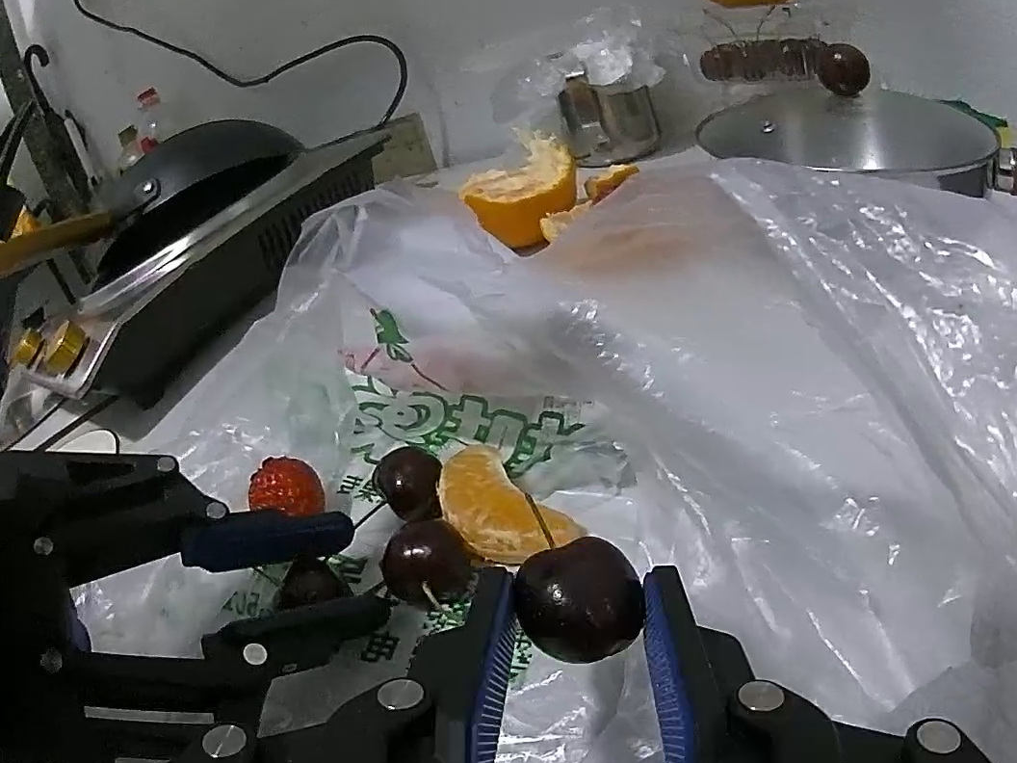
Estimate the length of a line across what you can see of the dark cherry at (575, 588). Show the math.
True size ~ 2.5 cm
Edges: (560, 546), (600, 659)
Apparent size = sqrt((600 - 560)**2 + (659 - 546)**2) = 120 px
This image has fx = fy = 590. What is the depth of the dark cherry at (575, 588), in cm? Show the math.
Depth = focal length * true size / apparent size = 590 * 2.5 / 120 = 12.3 cm
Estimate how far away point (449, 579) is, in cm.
17.7
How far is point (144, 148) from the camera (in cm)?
62.0
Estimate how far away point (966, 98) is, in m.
0.404
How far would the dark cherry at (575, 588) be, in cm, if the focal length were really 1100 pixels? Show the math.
Depth = focal length * true size / apparent size = 1100 * 2.5 / 120 = 22.9 cm
